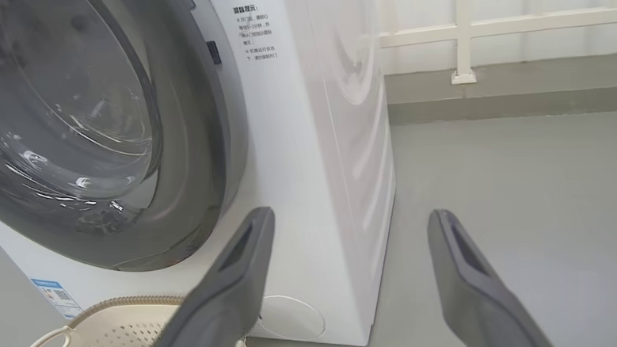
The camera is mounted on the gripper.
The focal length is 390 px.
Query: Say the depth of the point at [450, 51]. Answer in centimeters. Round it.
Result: Estimated at 126cm.
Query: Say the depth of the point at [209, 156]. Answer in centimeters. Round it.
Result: Estimated at 37cm.
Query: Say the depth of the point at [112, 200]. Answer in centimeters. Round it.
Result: Estimated at 49cm.
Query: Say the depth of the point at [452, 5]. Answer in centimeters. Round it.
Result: Estimated at 117cm.
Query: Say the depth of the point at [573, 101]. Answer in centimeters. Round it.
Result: Estimated at 102cm.
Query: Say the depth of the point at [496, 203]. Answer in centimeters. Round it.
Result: Estimated at 81cm.
